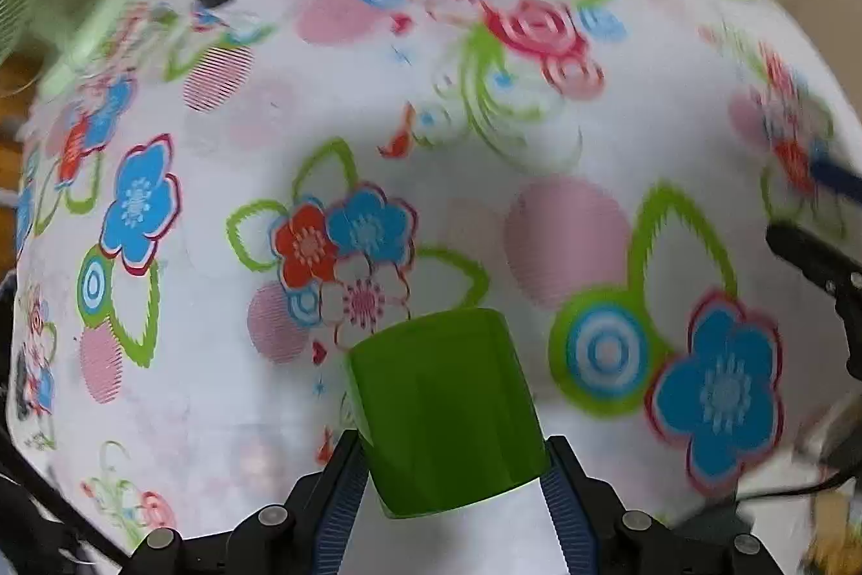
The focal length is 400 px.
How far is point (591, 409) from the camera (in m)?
0.160
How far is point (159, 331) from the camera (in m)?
0.180
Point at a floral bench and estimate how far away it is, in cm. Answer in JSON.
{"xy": [576, 249], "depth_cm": 15.9}
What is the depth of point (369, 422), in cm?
10.0
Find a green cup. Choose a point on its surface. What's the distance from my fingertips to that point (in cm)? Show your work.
Where the fingertips would meet: pixel (450, 442), depth ~ 13.1 cm
Green cup: pixel (443, 415), depth ~ 9.3 cm
Ahead = object depth - fingertip depth = 9.3 - 13.1 = -3.8 cm
Right of the fingertips ~ -0.2 cm
Down from the fingertips ~ -1.7 cm
Total distance = sqrt(ahead**2 + right**2 + down**2) = sqrt((-3.8)**2 + (-0.2)**2 + (-1.7)**2) = 4.2 cm
